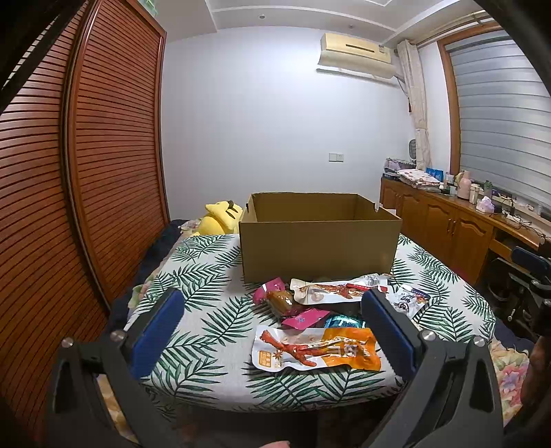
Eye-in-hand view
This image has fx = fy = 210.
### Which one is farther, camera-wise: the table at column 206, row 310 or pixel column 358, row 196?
Pixel column 358, row 196.

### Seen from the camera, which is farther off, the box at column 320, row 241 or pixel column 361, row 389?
The box at column 320, row 241.

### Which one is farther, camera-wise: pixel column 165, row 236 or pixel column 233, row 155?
Pixel column 233, row 155.

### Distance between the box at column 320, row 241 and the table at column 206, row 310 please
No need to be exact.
About 226 millimetres.

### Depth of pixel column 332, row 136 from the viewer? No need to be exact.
About 2046 millimetres.

